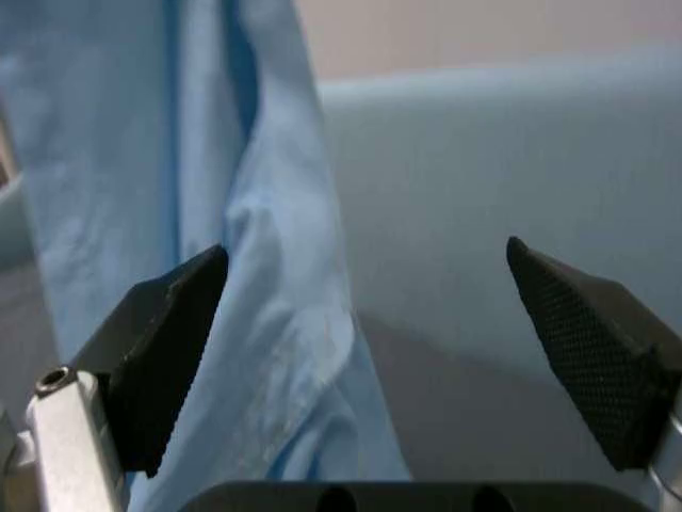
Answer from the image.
Weighing the spot at <656, 33> against the spot at <374, 29> for camera distance, the nearer is the spot at <656, 33>.
Measured from the camera, the closer of the spot at <529, 57> and the spot at <633, 37> is the spot at <633, 37>.
Measured in 3D, the distance from the spot at <374, 29> to the spot at <529, 57> is 10.5 inches.
The camera sees the spot at <436, 31> at a depth of 22.6 inches.
Along the camera's viewing axis, the spot at <634, 21> is 16.9 inches out.
The spot at <585, 50> appears at a camera distance of 18.2 inches.
